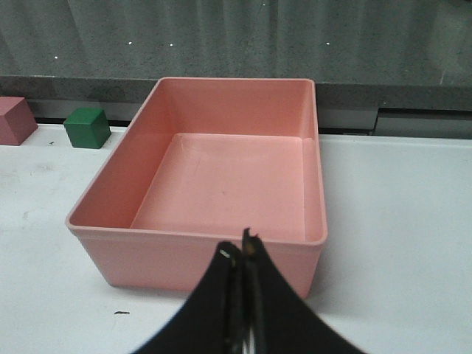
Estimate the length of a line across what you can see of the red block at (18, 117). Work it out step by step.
True span ≈ 8.1 cm
Opposite edges: (18, 97), (18, 144)
Span in the image = 144 - 97 = 47 px
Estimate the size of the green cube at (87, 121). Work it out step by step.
True span ≈ 6.7 cm
Opposite edges: (87, 108), (87, 147)
Span in the image = 147 - 108 = 39 px
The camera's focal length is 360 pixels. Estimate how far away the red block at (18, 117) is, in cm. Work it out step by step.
Depth = focal length * true span / span in the image = 360 * 8.1 / 47 = 62.0 cm
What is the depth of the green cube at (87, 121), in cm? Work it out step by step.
Depth = focal length * true span / span in the image = 360 * 6.7 / 39 = 61.8 cm
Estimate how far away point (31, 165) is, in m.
0.583
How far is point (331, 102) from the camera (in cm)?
57.5
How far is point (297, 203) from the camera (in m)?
0.486
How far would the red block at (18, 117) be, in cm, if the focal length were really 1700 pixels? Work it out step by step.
Depth = focal length * true span / span in the image = 1700 * 8.1 / 47 = 293.0 cm
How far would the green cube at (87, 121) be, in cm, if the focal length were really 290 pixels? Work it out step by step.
Depth = focal length * true span / span in the image = 290 * 6.7 / 39 = 49.8 cm
